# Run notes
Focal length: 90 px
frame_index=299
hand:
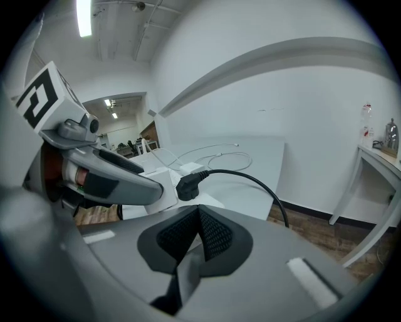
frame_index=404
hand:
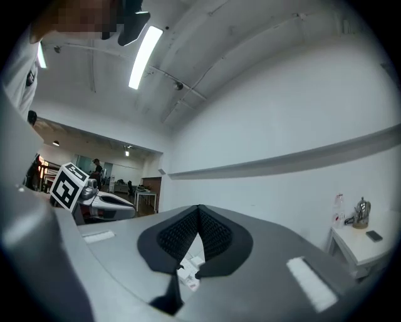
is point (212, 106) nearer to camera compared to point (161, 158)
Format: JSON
{"value": true}

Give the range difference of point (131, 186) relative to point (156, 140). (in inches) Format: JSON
{"value_in": 102.0}

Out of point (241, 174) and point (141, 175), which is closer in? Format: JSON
{"value": "point (241, 174)"}

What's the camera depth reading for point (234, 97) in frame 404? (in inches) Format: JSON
{"value_in": 53.8}

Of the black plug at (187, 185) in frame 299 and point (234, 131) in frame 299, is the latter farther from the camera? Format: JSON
{"value": true}

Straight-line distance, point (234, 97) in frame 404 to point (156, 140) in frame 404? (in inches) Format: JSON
{"value_in": 96.6}

